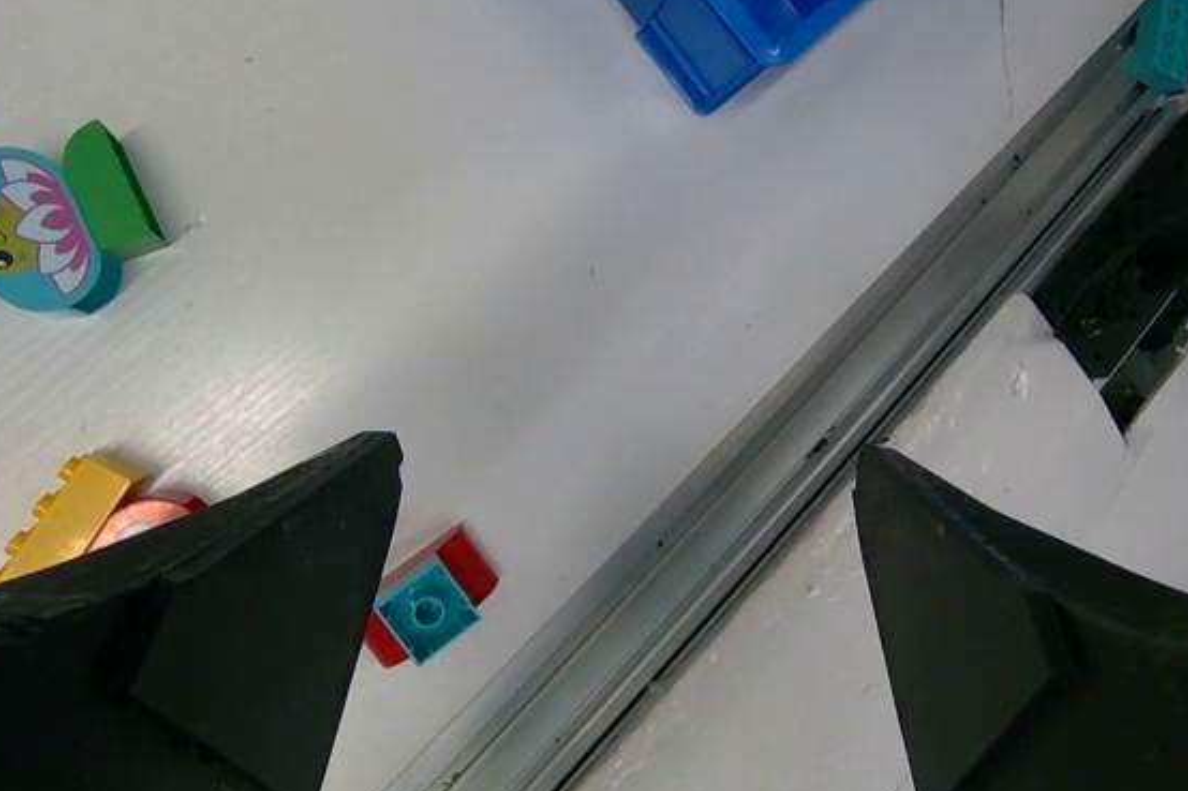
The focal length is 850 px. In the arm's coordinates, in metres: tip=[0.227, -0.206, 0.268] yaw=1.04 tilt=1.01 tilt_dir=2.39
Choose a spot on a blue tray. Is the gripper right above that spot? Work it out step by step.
Blue tray: at (721, 37)
Spot straight below the gripper: (456, 447)
Gap right in the image ≈ 0.102 m
Gap up in the image ≈ 0.183 m
Image right, in the arm's axes = (cos(yaw), sin(yaw)) = (cos(1.04), sin(1.04)) = (0.506, 0.862)
Image up, in the arm's axes = (-sin(yaw), cos(yaw)) = (-0.862, 0.506)
Move = gap right × image right + gap up × image up = 0.102 × (0.506, 0.862) + 0.183 × (-0.862, 0.506) = (-0.106, 0.181) m
Goal = tip + move = (0.227, -0.206) + (-0.106, 0.181) = (0.121, -0.025) m
Distance to move = √((-0.106)² + 0.181²) = 0.210 m
Lined up (within 0.02 m)? 0.210 ≥ 0.02, so no
